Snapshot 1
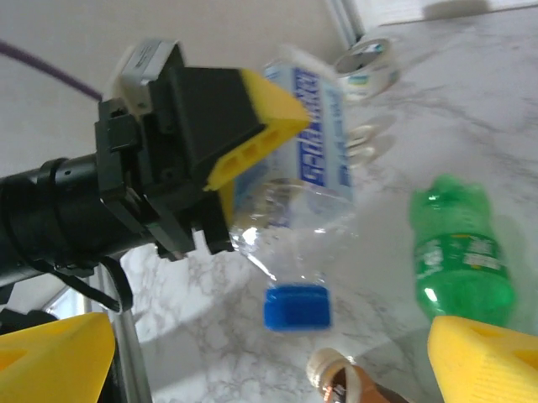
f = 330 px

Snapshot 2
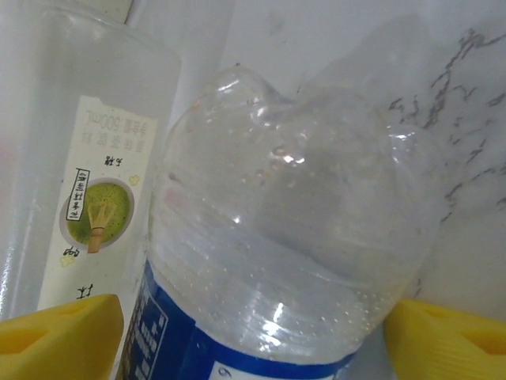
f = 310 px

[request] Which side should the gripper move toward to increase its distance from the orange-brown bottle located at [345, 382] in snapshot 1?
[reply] left
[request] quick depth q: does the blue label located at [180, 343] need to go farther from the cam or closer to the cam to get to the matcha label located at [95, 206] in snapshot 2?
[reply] farther
